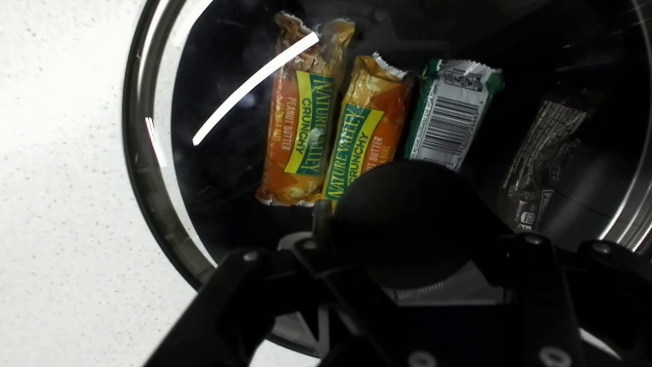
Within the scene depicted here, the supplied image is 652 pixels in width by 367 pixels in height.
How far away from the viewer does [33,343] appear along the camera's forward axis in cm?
38.7

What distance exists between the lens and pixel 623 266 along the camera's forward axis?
107 millimetres

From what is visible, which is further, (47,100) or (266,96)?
(47,100)

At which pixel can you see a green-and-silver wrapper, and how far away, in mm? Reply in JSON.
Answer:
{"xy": [447, 114], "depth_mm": 214}

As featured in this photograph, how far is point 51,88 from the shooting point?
27.5cm

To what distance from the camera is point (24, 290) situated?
0.359 m

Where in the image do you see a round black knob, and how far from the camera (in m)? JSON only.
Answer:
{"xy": [402, 219], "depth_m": 0.144}

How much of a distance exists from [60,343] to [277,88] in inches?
14.38

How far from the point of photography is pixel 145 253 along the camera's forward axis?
0.325m

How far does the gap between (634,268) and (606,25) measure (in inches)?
6.35

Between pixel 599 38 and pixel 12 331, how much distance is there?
0.561 meters

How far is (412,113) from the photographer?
228 mm

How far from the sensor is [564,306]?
0.270ft

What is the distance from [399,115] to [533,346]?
164 millimetres

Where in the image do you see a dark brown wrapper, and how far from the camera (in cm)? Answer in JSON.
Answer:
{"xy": [543, 142], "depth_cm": 21.3}

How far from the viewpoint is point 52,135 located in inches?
11.42

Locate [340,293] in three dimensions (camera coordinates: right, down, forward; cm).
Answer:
(0.3, 2.8, 9.0)

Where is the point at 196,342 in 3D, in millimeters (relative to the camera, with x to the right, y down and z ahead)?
(-29, 36, 81)

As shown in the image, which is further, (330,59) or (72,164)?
(72,164)
